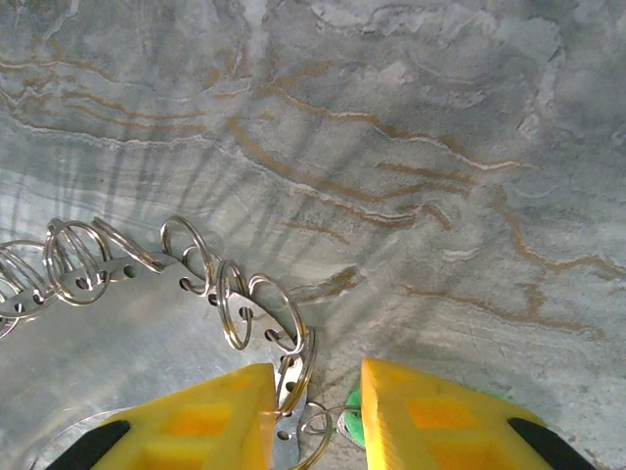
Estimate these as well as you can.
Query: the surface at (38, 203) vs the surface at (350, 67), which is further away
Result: The surface at (38, 203)
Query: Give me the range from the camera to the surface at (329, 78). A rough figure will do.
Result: Around 0.09 m
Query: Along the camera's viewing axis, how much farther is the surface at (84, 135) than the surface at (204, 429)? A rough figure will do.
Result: Around 0.03 m
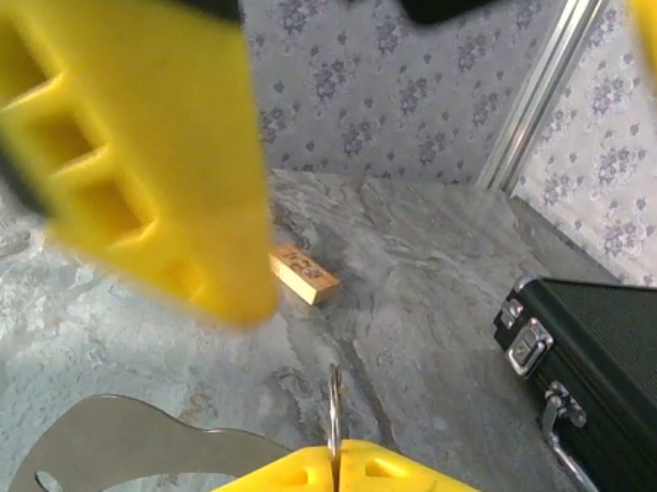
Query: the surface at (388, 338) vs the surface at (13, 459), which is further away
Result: The surface at (388, 338)
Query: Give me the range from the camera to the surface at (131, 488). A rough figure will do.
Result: Around 0.27 m
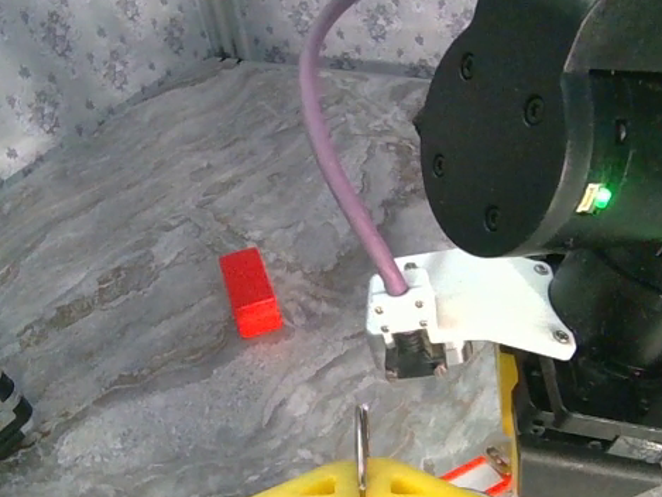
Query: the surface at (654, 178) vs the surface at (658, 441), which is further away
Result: The surface at (658, 441)
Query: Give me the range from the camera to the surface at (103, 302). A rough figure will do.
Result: Around 0.43 m
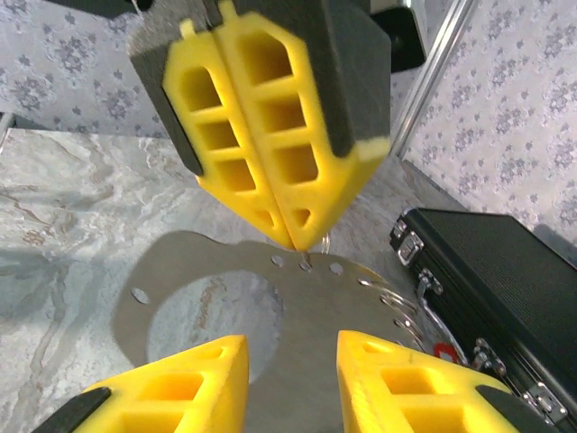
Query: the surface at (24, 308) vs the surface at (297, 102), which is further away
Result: The surface at (24, 308)
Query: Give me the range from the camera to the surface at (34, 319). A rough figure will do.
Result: Around 0.27 m
